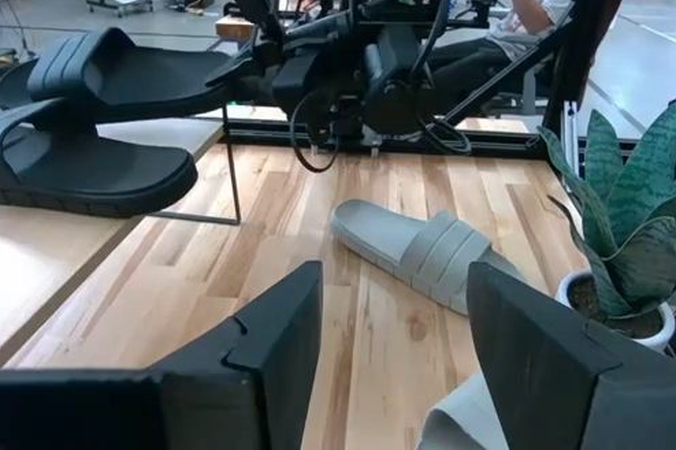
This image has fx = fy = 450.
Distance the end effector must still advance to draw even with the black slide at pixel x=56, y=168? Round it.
26cm ahead.

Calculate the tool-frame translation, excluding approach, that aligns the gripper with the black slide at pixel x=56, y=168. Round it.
It's 27cm left and 4cm down.

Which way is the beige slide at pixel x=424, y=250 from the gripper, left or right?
Should be right.

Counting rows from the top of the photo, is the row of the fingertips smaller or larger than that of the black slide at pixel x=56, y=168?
The row number is larger for the fingertips.

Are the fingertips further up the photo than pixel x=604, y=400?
Yes.

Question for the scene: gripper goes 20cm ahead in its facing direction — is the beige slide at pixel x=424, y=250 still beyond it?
yes

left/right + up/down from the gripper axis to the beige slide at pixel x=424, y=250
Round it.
Move the gripper 6cm right and 16cm down.

